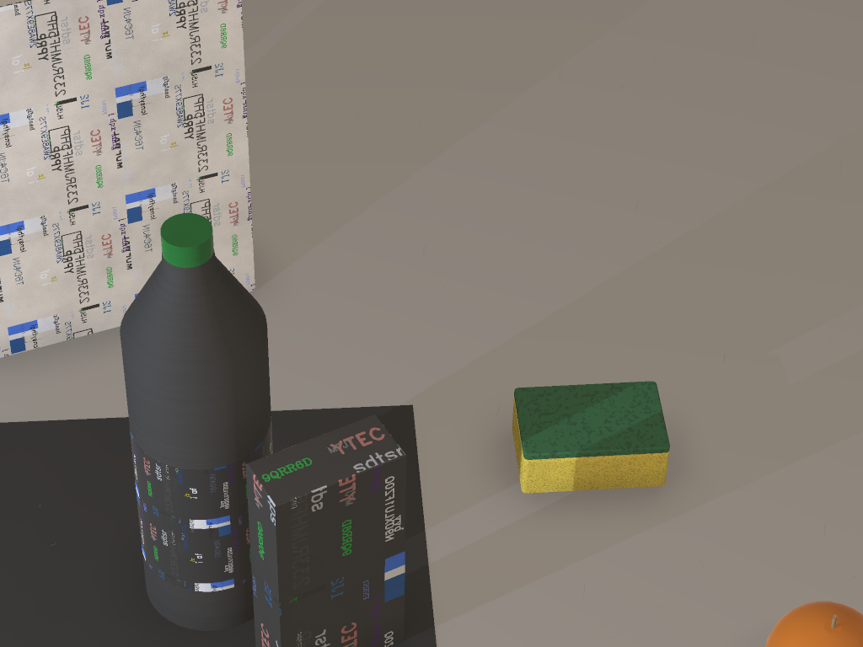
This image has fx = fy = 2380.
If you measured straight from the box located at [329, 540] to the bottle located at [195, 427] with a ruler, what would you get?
0.11 metres
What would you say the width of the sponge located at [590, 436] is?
0.07 metres
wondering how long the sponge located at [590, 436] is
0.11 metres
